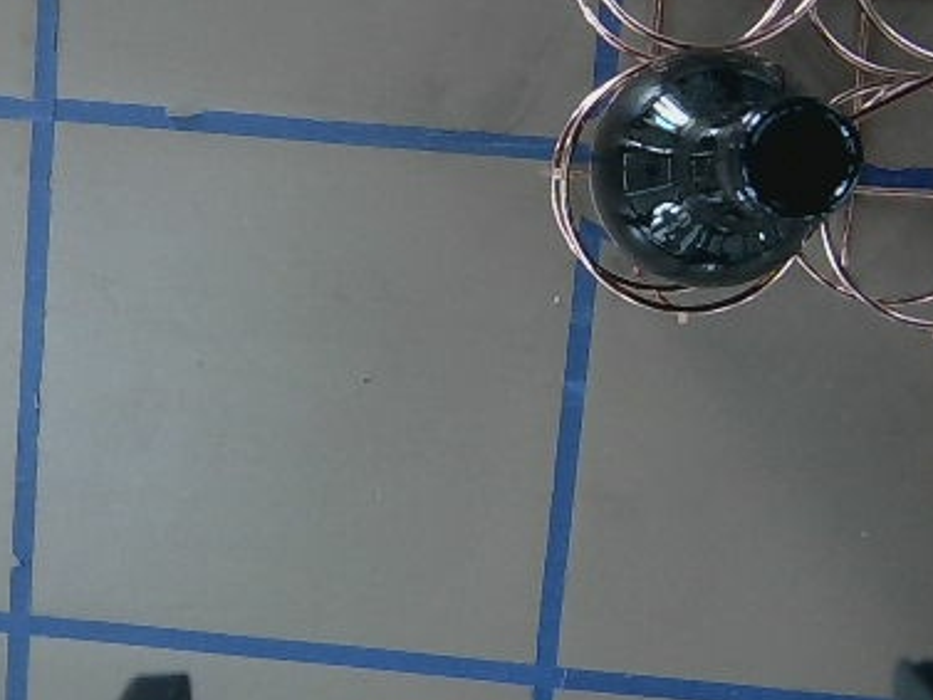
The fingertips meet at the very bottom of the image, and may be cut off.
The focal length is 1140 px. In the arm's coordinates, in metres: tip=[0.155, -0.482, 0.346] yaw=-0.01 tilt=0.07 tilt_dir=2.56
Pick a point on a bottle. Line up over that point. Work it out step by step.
Bottle: pixel (718, 169)
Going straight down, the gripper lands at: (525, 356)
Offset right in the picture ~ 0.044 m
Offset up in the picture ~ 0.074 m
Picture right, in the arm's axes = (cos(yaw), sin(yaw)) = (cos(-0.01), sin(-0.01)) = (1.000, -0.010)
Picture up, in the arm's axes = (-sin(yaw), cos(yaw)) = (0.010, 1.000)
Move = offset right * picture right + offset up * picture up = 0.044 * (1.000, -0.010) + 0.074 * (0.010, 1.000) = (0.045, 0.074) m
New position = tip + move = (0.155, -0.482) + (0.045, 0.074) = (0.200, -0.408) m
Length of the move = sqrt(0.045**2 + 0.074**2) = 0.087 m
Lined up before the move (within 0.02 m)? 0.087 >= 0.02, so no
